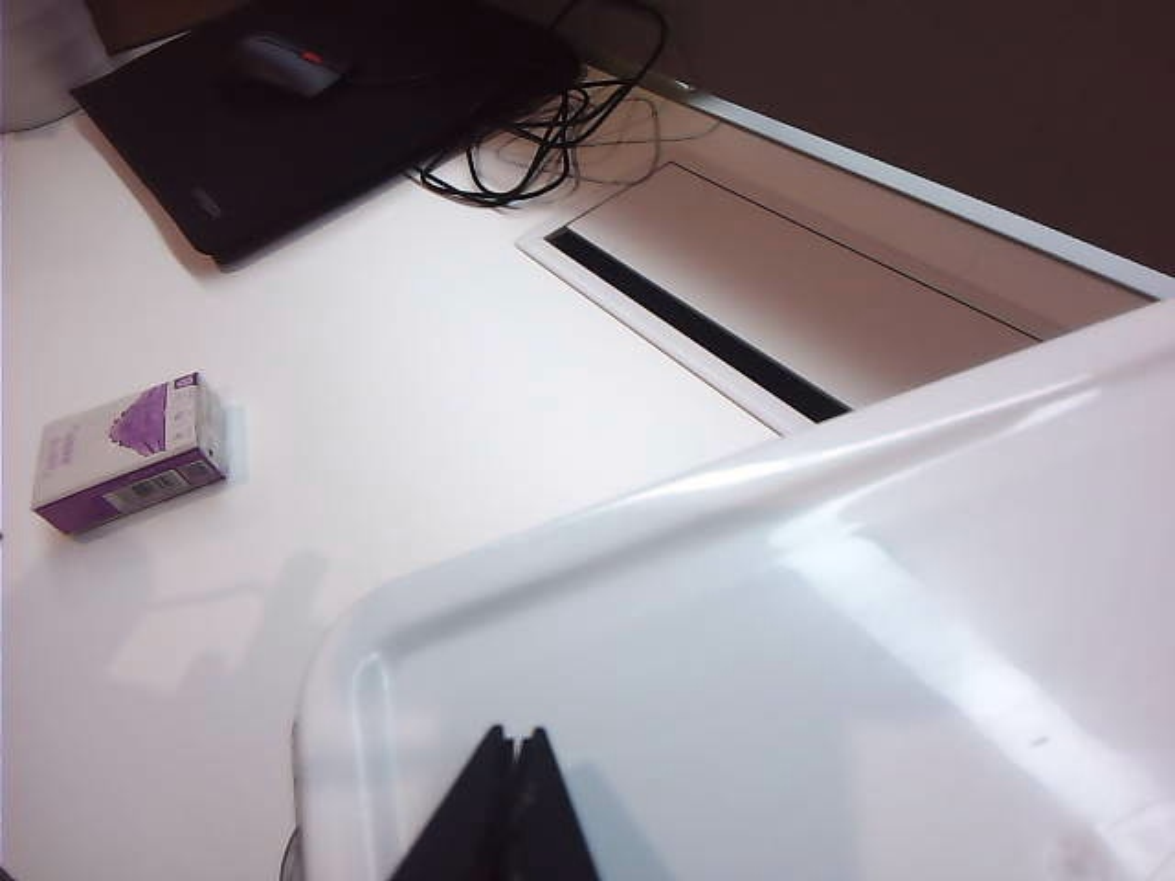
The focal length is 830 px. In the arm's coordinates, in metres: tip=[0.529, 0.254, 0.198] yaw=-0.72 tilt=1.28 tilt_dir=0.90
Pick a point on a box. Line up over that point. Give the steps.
Box: pixel (131, 456)
Going straight down, the gripper lands: below the picture
Gap right in the picture ≈ -0.216 m
Gap up in the picture ≈ 0.188 m
Picture right, in the arm's axes = (cos(yaw), sin(yaw)) = (cos(-0.72), sin(-0.72)) = (0.752, -0.659)
Picture up, in the arm's axes = (-sin(yaw), cos(yaw)) = (0.659, 0.752)
Move = gap right · picture right + gap up · picture up = -0.216 · (0.752, -0.659) + 0.188 · (0.659, 0.752) = (-0.039, 0.284) m
Target = tip + move = (0.529, 0.254) + (-0.039, 0.284) = (0.490, 0.538) m
Length of the move = √((-0.039)² + 0.284²) = 0.287 m
Lined up before the move (within 0.02 m)? 0.287 ≥ 0.02, so no
